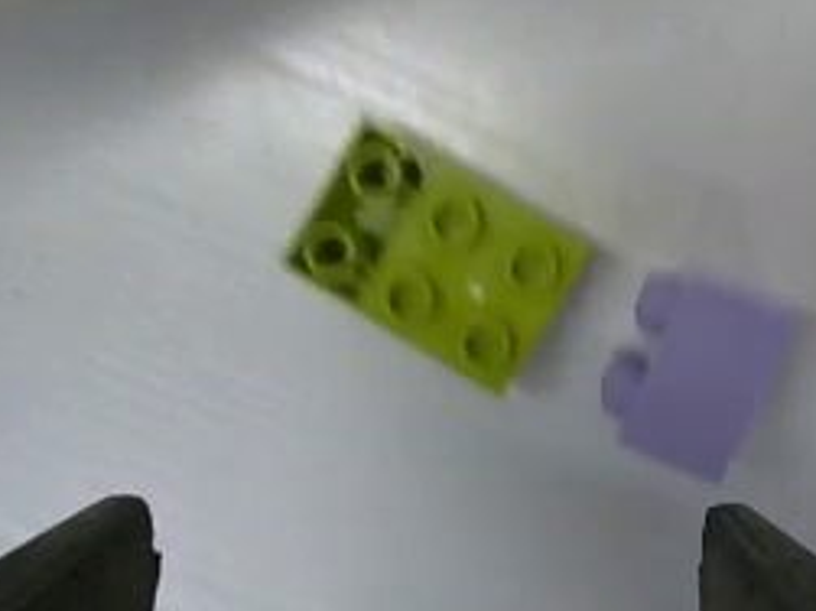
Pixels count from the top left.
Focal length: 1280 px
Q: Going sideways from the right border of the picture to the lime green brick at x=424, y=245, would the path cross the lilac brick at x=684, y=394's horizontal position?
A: yes
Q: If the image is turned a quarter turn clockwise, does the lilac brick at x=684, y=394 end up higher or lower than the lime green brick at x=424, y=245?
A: lower
